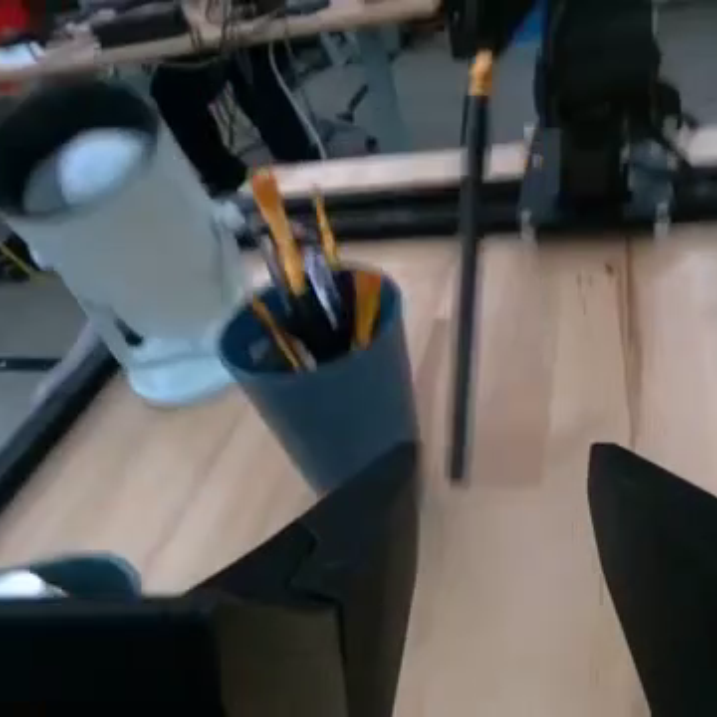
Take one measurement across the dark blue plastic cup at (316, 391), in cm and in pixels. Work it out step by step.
True span ≈ 7.1 cm
Edges: (254, 405), (408, 372)
Apparent span = √((408 − 254)² + (405 − 372)²) = 157 px
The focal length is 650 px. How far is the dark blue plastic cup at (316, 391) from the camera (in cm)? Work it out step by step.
Depth = focal length × true span / apparent span = 650 × 7.1 / 157 = 29.4 cm
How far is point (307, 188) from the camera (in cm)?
67.7
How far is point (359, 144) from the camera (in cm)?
292.5
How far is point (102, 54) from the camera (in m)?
1.845
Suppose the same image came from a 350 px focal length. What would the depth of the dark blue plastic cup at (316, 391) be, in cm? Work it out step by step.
Depth = focal length × true span / apparent span = 350 × 7.1 / 157 = 15.8 cm
